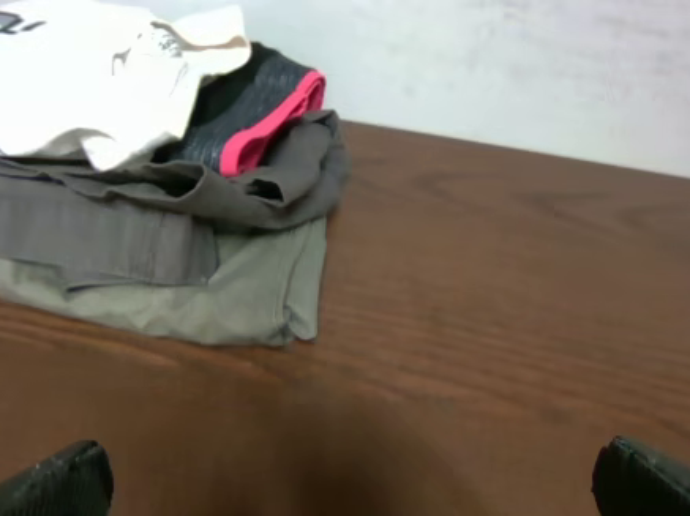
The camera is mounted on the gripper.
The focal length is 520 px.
**18 inches forward along the gripper axis — would that still leave it short of the cloth located at x=45, y=78? Write 1 for yes and 0 for no.**
0

**Does the cloth located at x=45, y=78 lie left or right of the jaws?**
Left.

